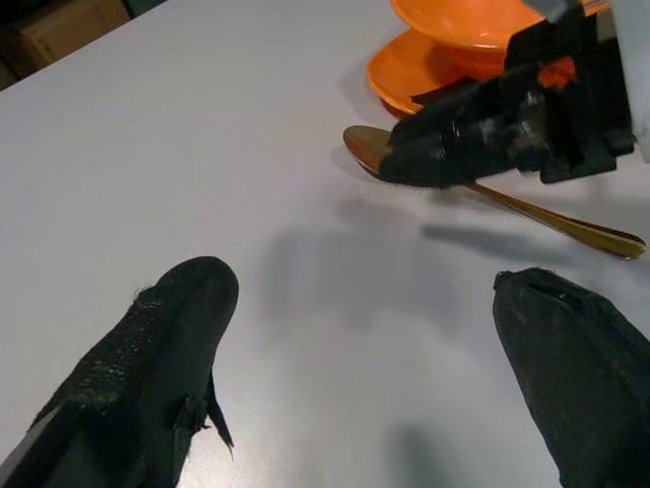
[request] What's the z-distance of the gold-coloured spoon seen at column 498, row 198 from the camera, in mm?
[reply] 249 mm.
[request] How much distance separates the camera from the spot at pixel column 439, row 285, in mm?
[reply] 220 mm.
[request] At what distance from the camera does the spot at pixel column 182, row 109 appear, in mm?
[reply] 387 mm.
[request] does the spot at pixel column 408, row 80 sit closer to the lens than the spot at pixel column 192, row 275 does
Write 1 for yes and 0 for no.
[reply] 0
